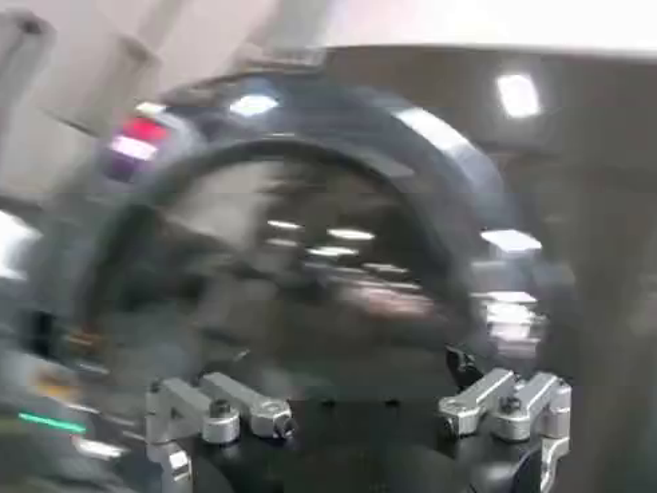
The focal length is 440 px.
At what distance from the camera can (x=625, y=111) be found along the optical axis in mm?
514

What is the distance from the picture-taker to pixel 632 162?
1.624ft

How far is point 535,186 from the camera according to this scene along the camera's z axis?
0.540 m

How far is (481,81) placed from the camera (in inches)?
24.07

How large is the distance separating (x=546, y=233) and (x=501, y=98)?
19.8 centimetres

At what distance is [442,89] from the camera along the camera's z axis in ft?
2.091

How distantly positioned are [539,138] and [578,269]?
0.173 metres

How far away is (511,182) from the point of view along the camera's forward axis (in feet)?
1.814

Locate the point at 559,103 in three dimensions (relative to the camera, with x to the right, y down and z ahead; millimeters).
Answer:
(290, -178, 552)

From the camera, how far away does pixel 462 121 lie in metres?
0.610

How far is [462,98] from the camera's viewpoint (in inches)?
24.39

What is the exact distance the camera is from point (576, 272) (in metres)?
0.490

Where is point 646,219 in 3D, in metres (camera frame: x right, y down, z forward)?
(0.340, -0.029, 0.467)

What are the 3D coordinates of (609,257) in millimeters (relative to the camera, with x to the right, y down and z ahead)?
(307, 13, 478)
